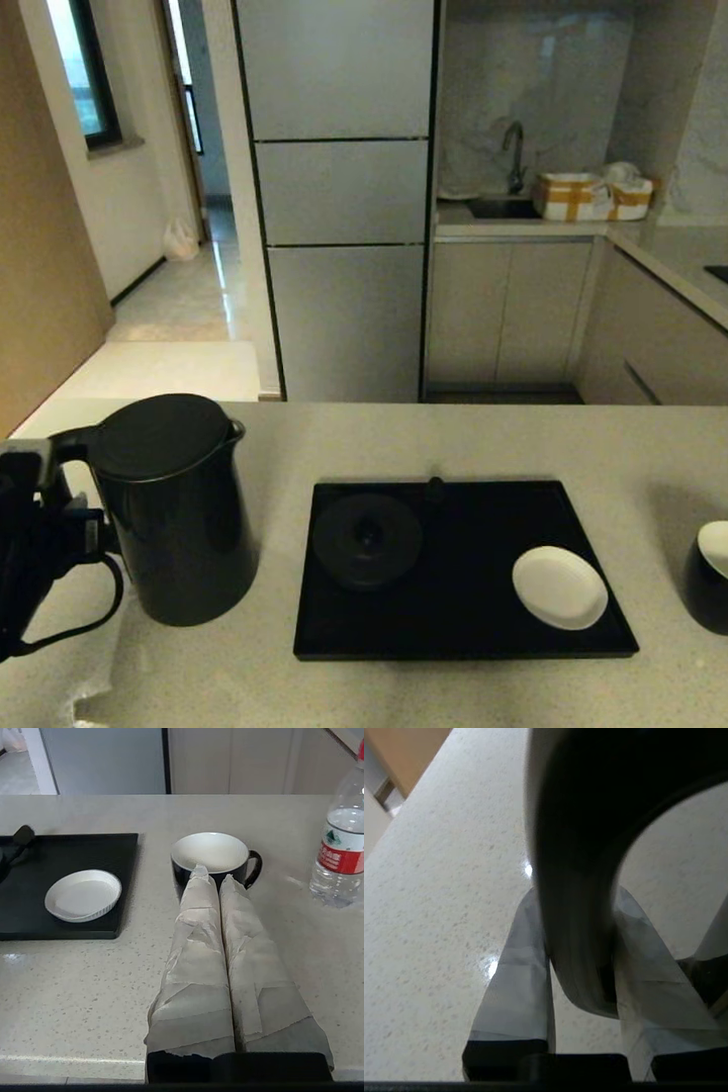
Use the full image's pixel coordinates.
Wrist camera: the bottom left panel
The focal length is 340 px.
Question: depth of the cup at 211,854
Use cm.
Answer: Looks like 45 centimeters.

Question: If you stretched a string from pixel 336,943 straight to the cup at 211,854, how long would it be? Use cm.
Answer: Roughly 19 centimeters.

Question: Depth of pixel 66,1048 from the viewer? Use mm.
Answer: Estimated at 317 millimeters.

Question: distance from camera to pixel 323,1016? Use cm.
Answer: I'd estimate 33 centimeters.

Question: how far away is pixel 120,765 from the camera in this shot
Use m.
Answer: Maybe 1.68 meters.

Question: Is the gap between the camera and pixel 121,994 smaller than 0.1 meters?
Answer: no

